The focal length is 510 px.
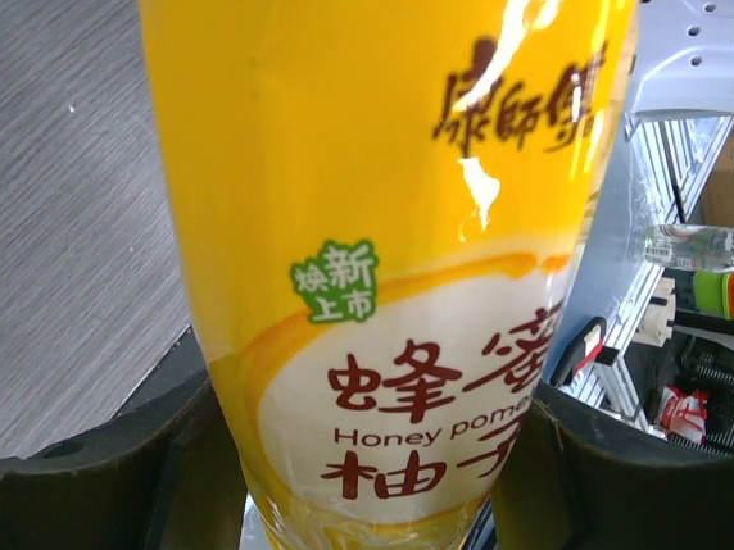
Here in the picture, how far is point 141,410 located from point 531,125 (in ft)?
0.269

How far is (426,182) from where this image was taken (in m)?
0.054

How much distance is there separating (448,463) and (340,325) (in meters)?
0.035

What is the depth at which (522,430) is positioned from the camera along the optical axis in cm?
9.3

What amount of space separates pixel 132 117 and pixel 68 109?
1.21 inches

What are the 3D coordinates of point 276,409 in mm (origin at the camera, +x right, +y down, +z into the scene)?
(-14, 20, 76)

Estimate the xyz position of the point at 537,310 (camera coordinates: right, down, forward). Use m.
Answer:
(0.023, 0.005, 0.067)

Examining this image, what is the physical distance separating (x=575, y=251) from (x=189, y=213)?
5.0 centimetres

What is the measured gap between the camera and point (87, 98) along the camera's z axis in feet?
0.869

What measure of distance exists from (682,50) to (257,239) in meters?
0.340

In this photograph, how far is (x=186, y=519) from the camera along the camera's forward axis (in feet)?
0.275

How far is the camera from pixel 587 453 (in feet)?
0.222

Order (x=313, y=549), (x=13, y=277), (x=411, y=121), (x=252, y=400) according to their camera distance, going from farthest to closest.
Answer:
1. (x=13, y=277)
2. (x=313, y=549)
3. (x=252, y=400)
4. (x=411, y=121)

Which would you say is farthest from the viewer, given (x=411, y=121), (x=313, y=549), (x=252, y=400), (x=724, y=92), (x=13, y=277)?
(x=724, y=92)

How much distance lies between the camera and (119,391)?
294mm

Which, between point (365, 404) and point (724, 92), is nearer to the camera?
point (365, 404)

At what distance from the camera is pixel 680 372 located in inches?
143.19

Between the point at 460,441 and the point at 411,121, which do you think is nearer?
the point at 411,121

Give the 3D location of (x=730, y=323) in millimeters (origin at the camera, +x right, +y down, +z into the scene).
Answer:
(1996, 267, 2679)

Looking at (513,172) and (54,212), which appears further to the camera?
(54,212)

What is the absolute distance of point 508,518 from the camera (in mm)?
104

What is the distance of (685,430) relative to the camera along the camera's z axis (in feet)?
10.717

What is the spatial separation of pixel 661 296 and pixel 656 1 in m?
2.599
